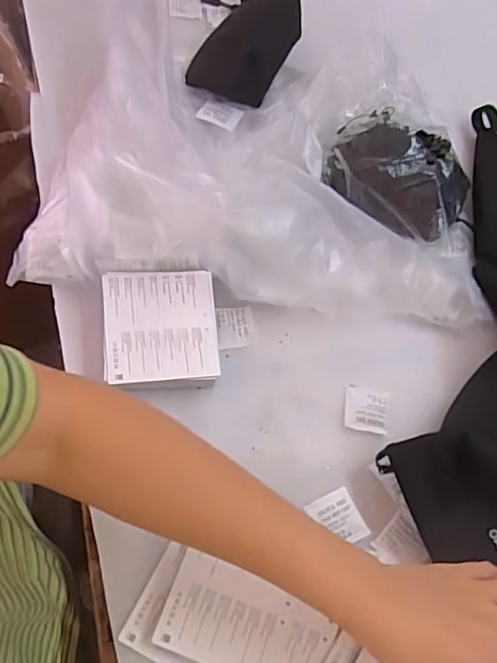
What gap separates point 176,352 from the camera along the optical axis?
0.46m

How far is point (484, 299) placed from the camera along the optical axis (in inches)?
21.72

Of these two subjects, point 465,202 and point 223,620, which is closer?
point 223,620

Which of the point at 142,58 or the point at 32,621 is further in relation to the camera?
the point at 142,58

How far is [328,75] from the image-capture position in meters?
0.57

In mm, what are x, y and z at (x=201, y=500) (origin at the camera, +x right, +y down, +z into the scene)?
(-27, 98, 317)

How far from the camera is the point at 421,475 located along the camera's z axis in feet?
1.44

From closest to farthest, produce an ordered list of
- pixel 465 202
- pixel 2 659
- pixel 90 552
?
pixel 2 659 → pixel 90 552 → pixel 465 202

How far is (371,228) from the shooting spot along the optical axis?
49.6 cm

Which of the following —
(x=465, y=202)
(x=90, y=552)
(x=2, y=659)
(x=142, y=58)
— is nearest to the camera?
(x=2, y=659)

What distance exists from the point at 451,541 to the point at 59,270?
39.4 cm

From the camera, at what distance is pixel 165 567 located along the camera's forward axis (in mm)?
402

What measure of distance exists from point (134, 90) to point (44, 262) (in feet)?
0.60

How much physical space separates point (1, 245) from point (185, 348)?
19.99 inches

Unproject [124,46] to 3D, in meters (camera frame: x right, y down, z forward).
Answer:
(-0.116, -0.265, 0.526)

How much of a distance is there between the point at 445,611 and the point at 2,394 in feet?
0.96

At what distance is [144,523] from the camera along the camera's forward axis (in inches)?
12.71

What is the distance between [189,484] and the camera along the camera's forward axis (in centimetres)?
31.2

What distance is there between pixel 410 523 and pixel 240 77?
1.487 feet

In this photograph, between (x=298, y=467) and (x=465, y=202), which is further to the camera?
(x=465, y=202)

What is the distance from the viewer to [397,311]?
0.53 meters

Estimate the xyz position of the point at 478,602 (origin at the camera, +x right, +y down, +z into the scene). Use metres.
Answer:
(0.152, 0.180, 0.362)

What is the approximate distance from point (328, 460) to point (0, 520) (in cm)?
26.0
